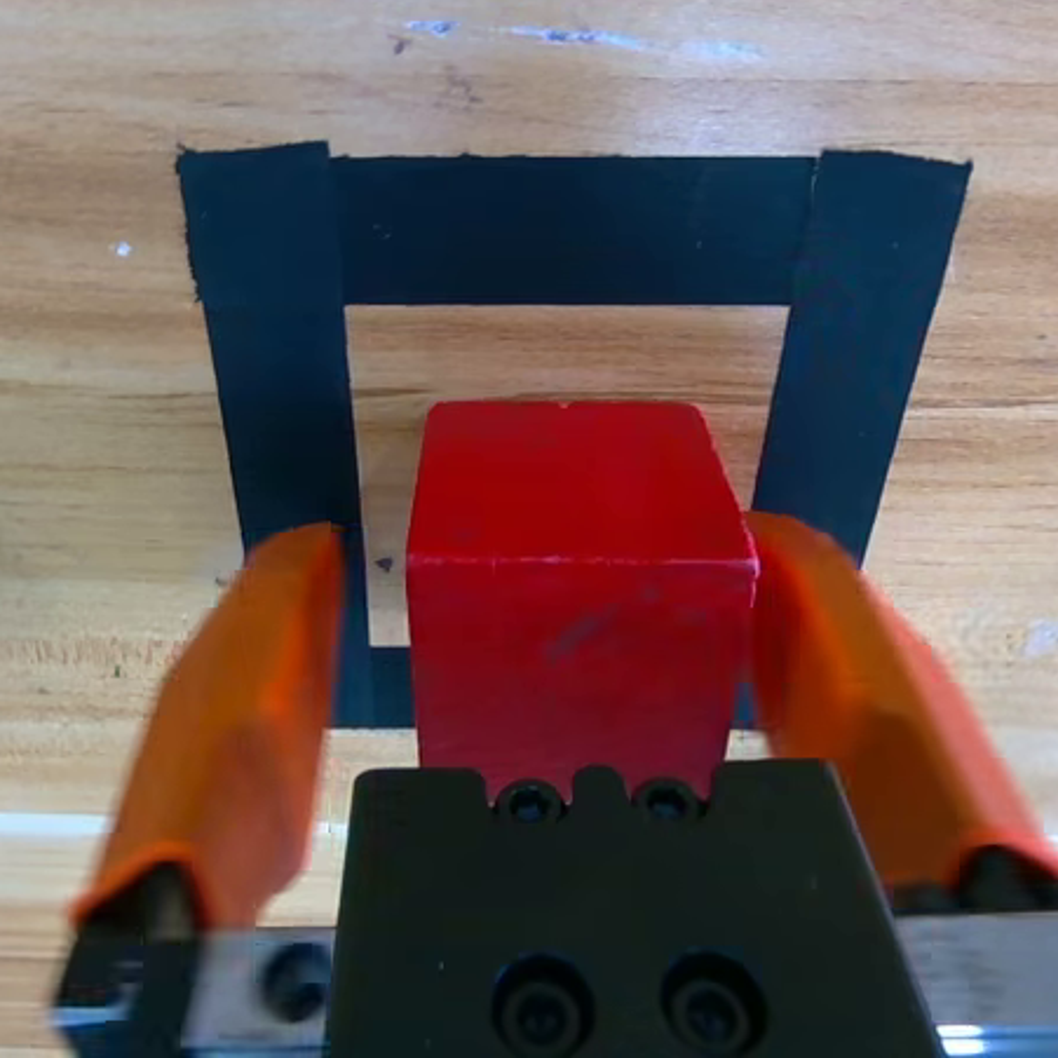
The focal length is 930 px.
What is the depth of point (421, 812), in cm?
7.5
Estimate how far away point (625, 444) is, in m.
0.124
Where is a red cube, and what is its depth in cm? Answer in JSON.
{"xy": [575, 592], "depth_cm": 10.5}
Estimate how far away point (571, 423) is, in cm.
12.9
